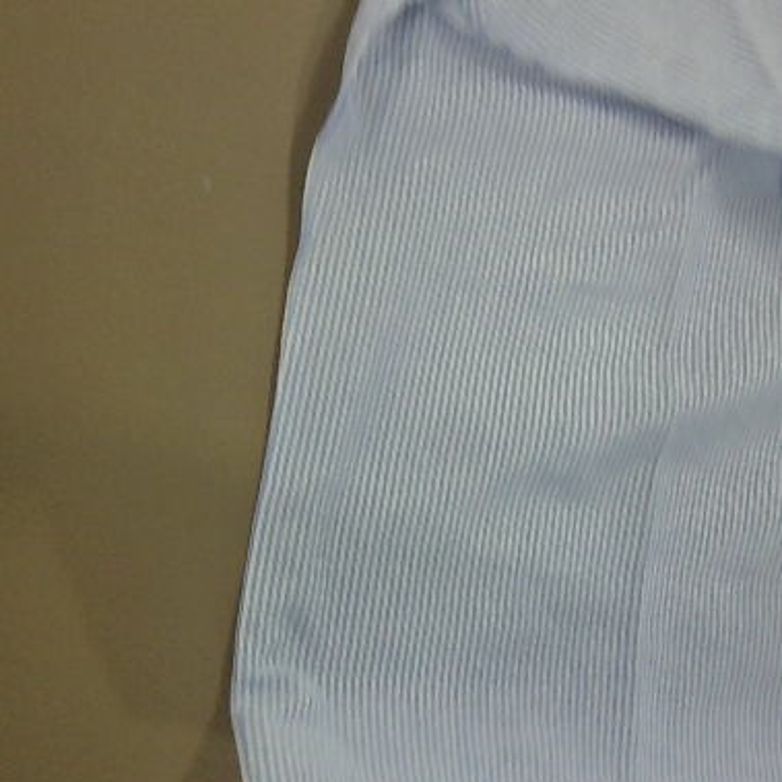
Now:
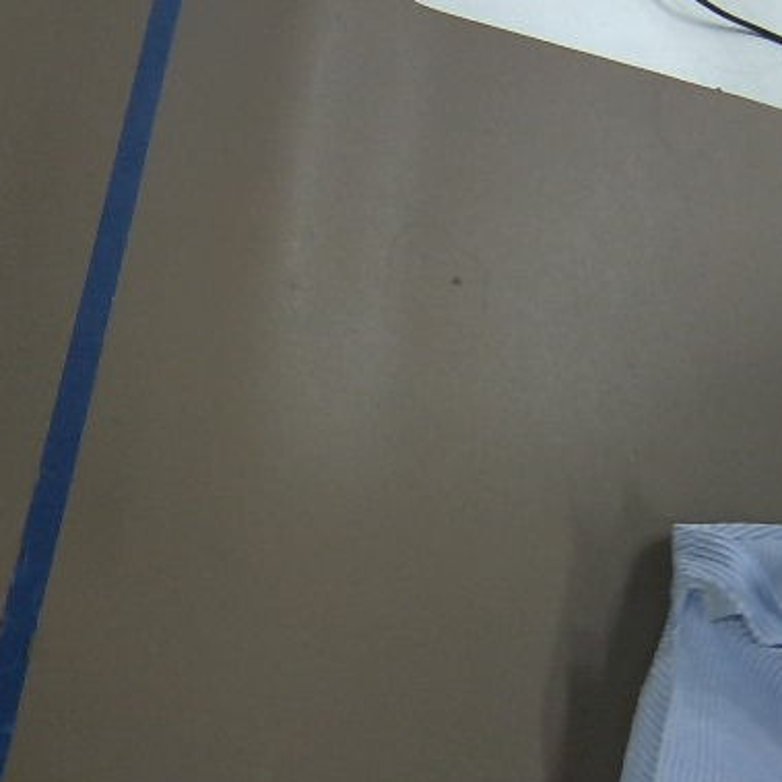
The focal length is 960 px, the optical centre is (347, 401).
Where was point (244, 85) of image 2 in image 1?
out of view
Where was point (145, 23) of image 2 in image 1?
out of view
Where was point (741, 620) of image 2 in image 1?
out of view
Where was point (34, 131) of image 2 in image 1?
out of view
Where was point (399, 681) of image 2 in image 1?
out of view
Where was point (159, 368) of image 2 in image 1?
out of view
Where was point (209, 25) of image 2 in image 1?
out of view
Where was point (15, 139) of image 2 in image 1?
out of view
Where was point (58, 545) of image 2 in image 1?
out of view
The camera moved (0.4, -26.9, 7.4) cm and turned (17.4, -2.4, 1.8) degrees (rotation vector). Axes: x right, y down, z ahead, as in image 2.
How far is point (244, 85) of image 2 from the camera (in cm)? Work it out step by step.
Match in image 1: out of view, so can't triangulate
Estimated depth ≈ 34.6 cm
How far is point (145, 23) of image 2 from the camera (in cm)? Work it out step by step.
Match in image 1: out of view, so can't triangulate
Estimated depth ≈ 34.3 cm
